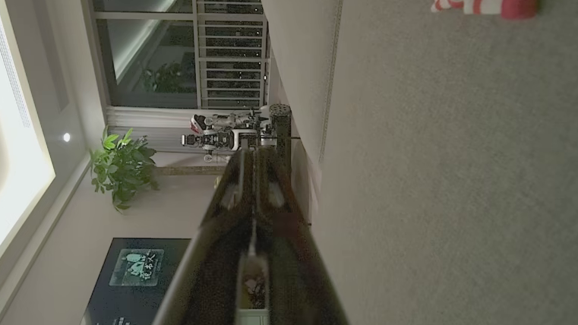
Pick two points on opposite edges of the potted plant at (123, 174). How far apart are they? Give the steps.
Real size: about 74.3 cm
Opposite edges: (120, 137), (127, 208)
Size in the image = sqrt((127 - 120)^2 + (208 - 137)^2) = 71 px
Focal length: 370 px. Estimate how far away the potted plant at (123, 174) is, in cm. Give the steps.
Depth = focal length * real size / size in the image = 370 * 74.3 / 71 = 387.2 cm
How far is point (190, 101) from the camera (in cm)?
471.0
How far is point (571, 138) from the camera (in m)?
0.138
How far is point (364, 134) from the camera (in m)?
0.327
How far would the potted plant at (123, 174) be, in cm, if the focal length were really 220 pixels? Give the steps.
Depth = focal length * real size / size in the image = 220 * 74.3 / 71 = 230.2 cm
